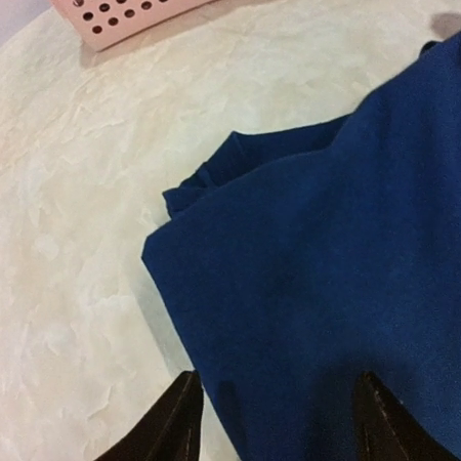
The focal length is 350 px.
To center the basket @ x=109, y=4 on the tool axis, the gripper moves 12.9cm to the left and 13.9cm up.
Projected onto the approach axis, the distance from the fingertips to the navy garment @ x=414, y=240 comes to 5.4cm.
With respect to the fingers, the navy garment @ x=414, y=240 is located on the right.
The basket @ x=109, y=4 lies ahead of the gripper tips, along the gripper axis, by 19.7cm.
